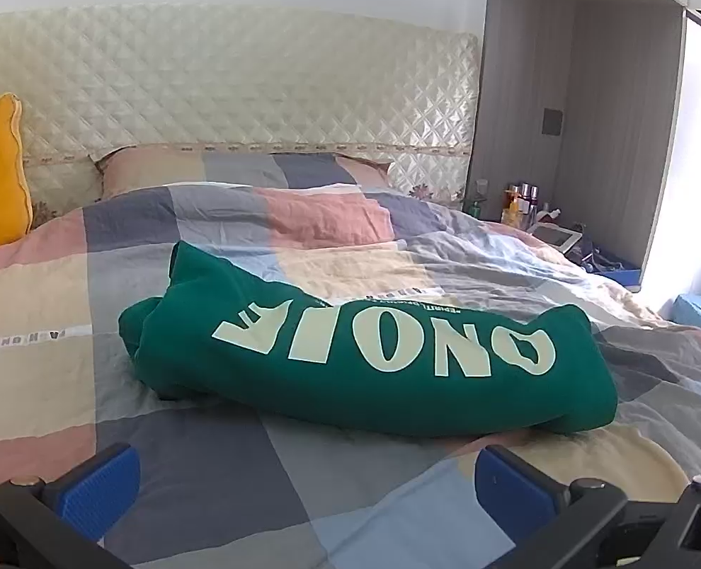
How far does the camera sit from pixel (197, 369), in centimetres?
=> 47.2 centimetres
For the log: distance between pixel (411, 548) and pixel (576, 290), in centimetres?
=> 65.4 centimetres
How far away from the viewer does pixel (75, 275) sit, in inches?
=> 30.0 inches
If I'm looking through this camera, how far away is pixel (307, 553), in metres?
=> 0.357 metres
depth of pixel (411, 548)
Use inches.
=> 14.6 inches
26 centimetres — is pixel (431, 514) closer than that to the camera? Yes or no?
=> no
